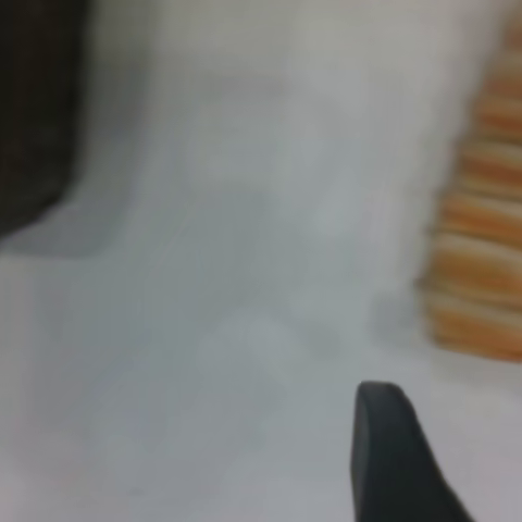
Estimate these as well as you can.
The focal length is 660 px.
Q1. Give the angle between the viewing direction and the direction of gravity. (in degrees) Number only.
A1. 14

